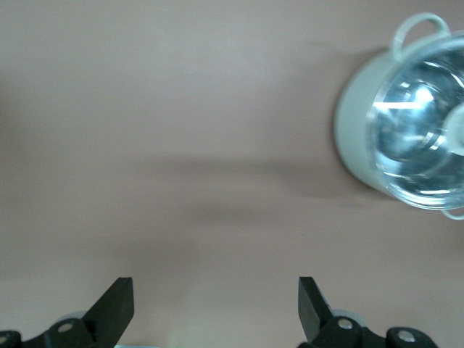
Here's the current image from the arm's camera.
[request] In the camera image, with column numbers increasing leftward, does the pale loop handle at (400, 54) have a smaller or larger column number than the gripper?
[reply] smaller
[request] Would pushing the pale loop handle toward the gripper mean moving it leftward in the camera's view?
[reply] yes
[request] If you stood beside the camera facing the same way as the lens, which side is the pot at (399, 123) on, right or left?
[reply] right
